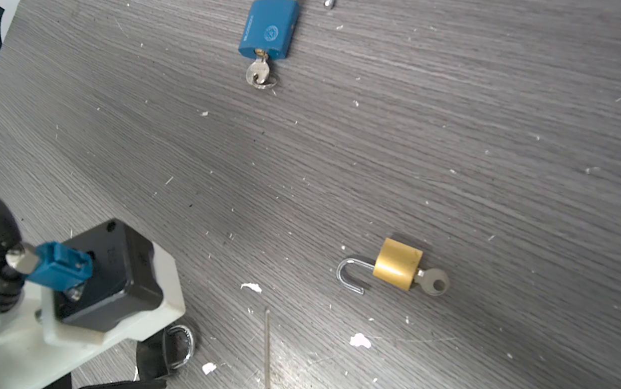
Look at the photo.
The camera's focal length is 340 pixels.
Input: How much more depth does the point at <179, 200> have than the table seen at <540, 343>? (Unit: cm) Leave out the unit.
Output: 9.8
Input: What distance separates the key seen at <266, 359> from the camera? (Unit: cm) Leave out the unit.
Output: 19.9
Input: What's the 3D distance the blue padlock seen at <269, 33> to the table seen at <540, 343>? (Unit: cm) Leave out the unit.
Output: 22.7
Input: Which has the larger distance to the camera, the blue padlock seen at <269, 33> or the brass padlock seen at <398, 264>?
Output: blue padlock
Input: Please determine how far apart the key seen at <266, 359> and the brass padlock seen at <398, 264> are. (Unit: cm) Leave out the unit.
Output: 9.7
Input: What's the depth of the point at <133, 19> in this frame? (Unit: cm) Leave out the unit.
Output: 33.2
Input: So how far away from us is the point at <52, 182> in this picture? (Unit: cm) Leave out the unit.
Output: 32.9
Input: Is it the case that the point at <203, 52> is closer to the camera than the point at <380, 190>? (Y/N)
Output: N
